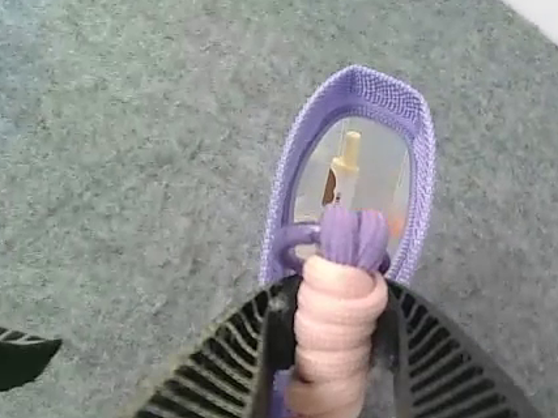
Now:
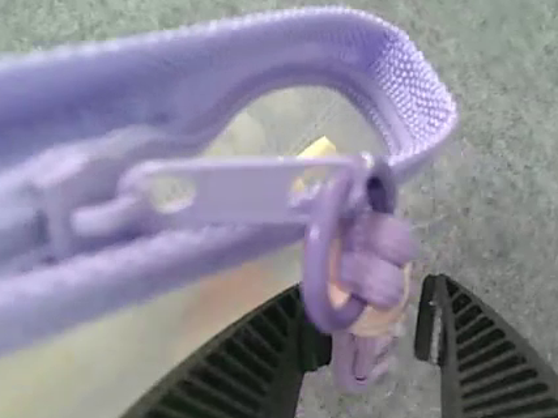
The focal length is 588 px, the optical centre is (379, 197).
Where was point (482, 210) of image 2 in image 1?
[452, 259]
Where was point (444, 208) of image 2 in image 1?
[421, 260]
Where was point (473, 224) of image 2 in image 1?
[446, 270]
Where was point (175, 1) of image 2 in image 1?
[189, 126]
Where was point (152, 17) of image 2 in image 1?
[172, 139]
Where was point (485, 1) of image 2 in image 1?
[433, 98]
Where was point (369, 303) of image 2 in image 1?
moved
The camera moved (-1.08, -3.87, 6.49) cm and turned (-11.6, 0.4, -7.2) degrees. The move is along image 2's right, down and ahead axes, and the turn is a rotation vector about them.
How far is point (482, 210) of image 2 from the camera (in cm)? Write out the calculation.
In image 1: (452, 259)
Lens distortion: small
Without the rotation = (452, 259) rotated by (11.6, -0.4, 7.2) degrees = (447, 148)
Shift in y = 148 - 210 = -62 px
Pixels from centre = 148 - 197 = -49 px
Depth = (focal length × move down - pixels from centre × move ahead) / shift = (588 × (-3.87) - (-49) × 6.49) / (-62) = (-2275.56 - (-318.01)) / (-62) = -1957.55 / (-62) = 31.6 cm
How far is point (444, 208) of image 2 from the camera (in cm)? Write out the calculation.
In image 1: (421, 260)
Lens distortion: small
Without the rotation = (421, 260) rotated by (11.6, -0.4, 7.2) degrees = (416, 145)
Shift in y = 145 - 208 = -63 px
Pixels from centre = 145 - 197 = -52 px
Depth = (focal length × move down - pixels from centre × move ahead) / shift = (588 × (-3.87) - (-52) × 6.49) / (-63) = (-2275.56 - (-337.48)) / (-63) = -1938.08 / (-63) = 30.8 cm
